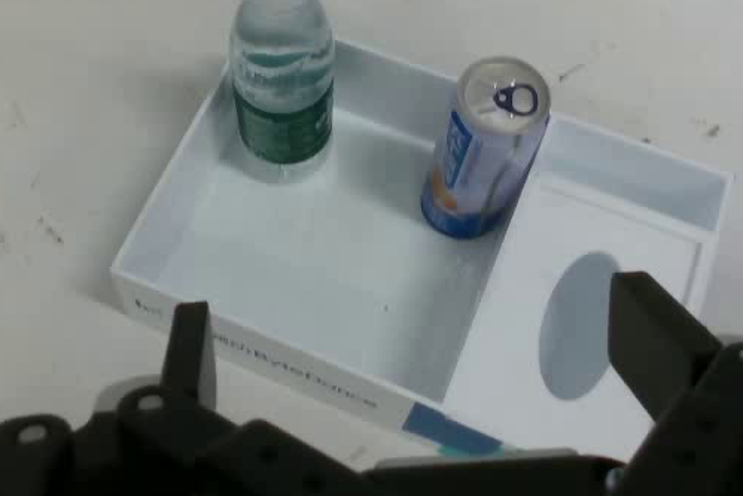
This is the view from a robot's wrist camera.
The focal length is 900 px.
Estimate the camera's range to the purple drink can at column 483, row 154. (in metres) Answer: Roughly 0.480 metres from the viewpoint.
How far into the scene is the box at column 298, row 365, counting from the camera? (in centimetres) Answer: The camera is 50.0 centimetres from the box at column 298, row 365.
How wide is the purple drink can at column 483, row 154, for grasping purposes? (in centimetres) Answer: My estimate is 5.2 centimetres.
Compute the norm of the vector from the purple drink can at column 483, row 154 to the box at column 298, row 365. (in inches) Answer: It's about 6.0 inches.
